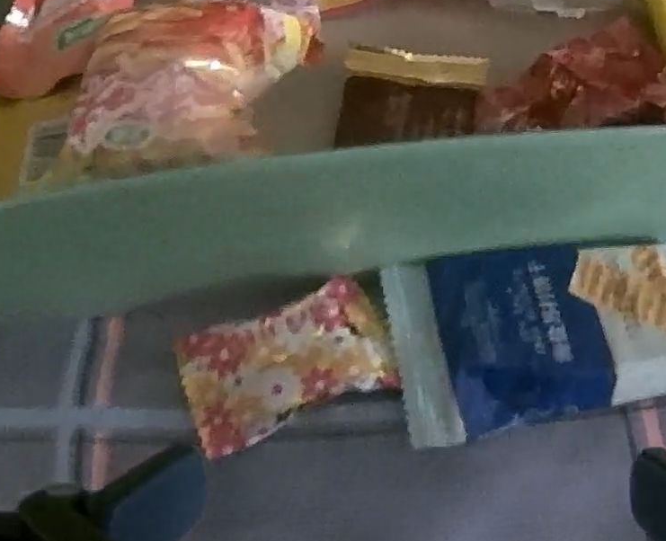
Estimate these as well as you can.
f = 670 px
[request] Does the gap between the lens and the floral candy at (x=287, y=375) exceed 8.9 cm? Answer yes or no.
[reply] Yes
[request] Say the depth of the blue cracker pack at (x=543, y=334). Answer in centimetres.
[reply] The camera is 17.0 cm from the blue cracker pack at (x=543, y=334).
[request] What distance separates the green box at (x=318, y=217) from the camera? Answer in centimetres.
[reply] 16.6 cm.
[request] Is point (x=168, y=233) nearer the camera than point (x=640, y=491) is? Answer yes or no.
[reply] No
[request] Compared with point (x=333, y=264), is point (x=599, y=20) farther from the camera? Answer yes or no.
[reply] Yes
